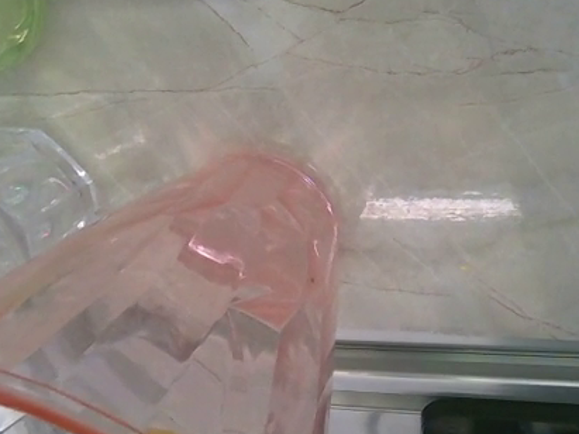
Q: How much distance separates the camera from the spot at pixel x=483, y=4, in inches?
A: About 6.4 inches.
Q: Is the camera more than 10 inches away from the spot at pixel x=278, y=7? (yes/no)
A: No.
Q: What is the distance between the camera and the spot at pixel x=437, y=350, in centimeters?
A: About 20.7 centimeters.
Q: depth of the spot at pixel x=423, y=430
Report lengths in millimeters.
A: About 216 millimeters.
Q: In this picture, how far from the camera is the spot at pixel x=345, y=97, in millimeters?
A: About 179 millimeters.
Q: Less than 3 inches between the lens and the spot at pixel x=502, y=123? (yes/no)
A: No.
